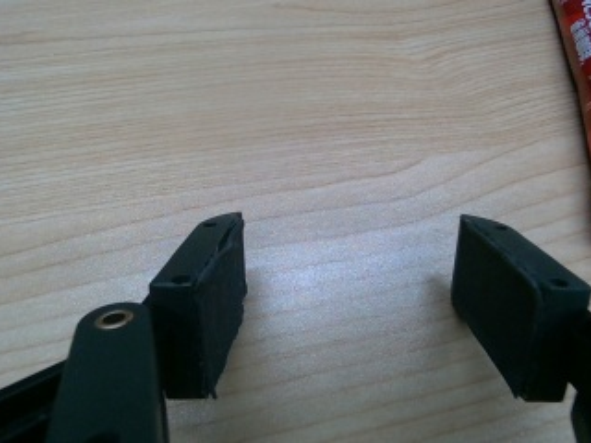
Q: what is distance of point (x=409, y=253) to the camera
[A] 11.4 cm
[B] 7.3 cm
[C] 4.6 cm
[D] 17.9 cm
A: [A]
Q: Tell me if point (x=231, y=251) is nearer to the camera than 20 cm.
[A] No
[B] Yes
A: [B]
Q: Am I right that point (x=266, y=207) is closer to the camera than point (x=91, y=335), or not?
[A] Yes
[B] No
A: [B]
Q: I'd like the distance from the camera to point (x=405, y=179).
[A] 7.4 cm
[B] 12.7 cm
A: [B]
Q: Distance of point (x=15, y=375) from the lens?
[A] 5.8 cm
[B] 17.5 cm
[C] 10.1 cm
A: [C]
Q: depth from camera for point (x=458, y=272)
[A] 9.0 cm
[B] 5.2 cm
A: [A]
